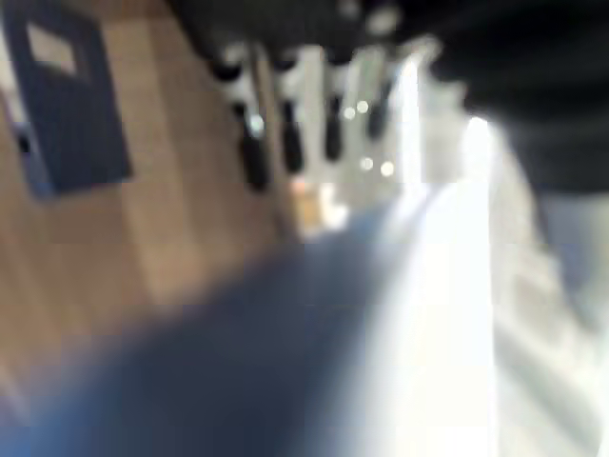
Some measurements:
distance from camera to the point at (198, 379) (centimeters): 9.0
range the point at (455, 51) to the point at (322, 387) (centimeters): 10.4
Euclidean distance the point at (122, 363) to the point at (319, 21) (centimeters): 12.6
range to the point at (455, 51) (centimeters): 7.9
